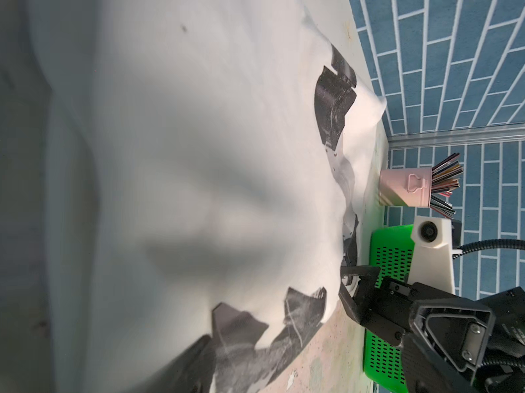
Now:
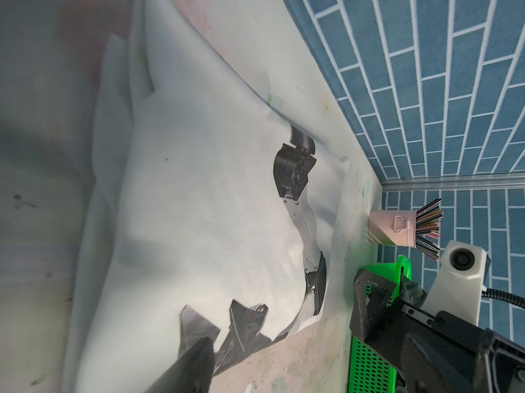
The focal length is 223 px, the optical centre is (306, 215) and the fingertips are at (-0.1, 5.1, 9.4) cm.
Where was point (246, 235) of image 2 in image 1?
[298, 194]
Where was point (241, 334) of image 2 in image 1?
[301, 328]
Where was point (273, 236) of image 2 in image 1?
[322, 195]
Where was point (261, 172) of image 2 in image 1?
[303, 103]
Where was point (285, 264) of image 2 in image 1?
[334, 231]
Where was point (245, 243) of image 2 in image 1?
[297, 207]
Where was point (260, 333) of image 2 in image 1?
[320, 323]
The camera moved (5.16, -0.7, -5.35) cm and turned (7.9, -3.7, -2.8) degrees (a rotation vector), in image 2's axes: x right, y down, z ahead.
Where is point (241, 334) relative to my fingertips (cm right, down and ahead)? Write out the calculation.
Same point in image 1: (301, 328)
Lens distortion: small
Without the rotation = (301, 328) rotated by (-7.9, 3.7, 2.8) degrees = (309, 370)
Disparity in x = 309 − 241 = 68 px
Pixels from centre = 309 − 306 = 3 px
Depth = (focal length × move right − pixels from centre × move ahead) / disparity = (223 × 5.16 − 3 × (-5.35)) / 68 = (1150.68 − (-16.05)) / 68 = 1166.73 / 68 = 17.2 cm
Right of the camera ≈ -5.0 cm
Down from the camera ≈ 8.5 cm
Offset = (right, down, depth) − fingertips = (-5.0, 8.5, 17.2) − (-0.1, 5.1, 9.4) = (-4.9, 3.4, 7.8) cm
Between the fingers? no
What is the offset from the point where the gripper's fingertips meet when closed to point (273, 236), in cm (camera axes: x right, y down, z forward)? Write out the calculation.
Same point in image 1: (322, 195)
Lens distortion: small
Without the rotation = (322, 195) rotated by (-7.9, 3.7, 2.8) degrees = (337, 227)
Disparity in x = 337 − 273 = 64 px
Pixels from centre = 337 − 306 = 31 px
Depth = (focal length × move right − pixels from centre × move ahead) / disparity = (223 × 5.16 − 31 × (-5.35)) / 64 = (1150.68 − (-165.85)) / 64 = 1316.53 / 64 = 20.6 cm
Right of the camera ≈ -3.0 cm
Down from the camera ≈ 1.7 cm
Offset = (right, down, depth) − fingertips = (-3.0, 1.7, 20.6) − (-0.1, 5.1, 9.4) = (-2.9, -3.4, 11.2) cm
Between the fingers? no
